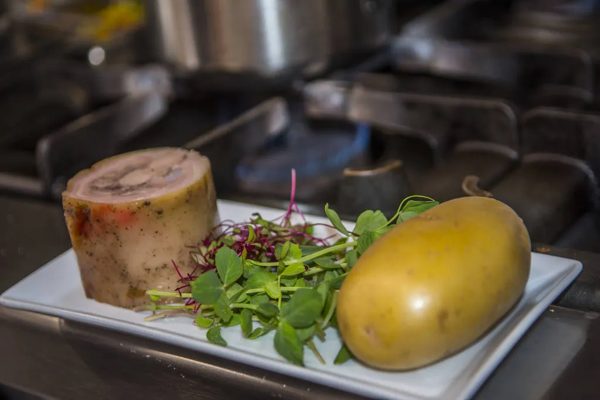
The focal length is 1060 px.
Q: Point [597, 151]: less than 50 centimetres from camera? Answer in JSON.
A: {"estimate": false}
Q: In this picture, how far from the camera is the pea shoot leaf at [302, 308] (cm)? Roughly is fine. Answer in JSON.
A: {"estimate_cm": 42}
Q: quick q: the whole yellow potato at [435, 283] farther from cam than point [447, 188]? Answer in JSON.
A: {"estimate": false}
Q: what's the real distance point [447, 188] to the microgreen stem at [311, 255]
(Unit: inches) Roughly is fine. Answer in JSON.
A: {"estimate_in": 6}
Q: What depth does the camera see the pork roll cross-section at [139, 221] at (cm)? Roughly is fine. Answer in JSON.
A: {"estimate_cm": 47}
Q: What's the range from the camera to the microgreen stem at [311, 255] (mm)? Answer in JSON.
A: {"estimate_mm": 460}
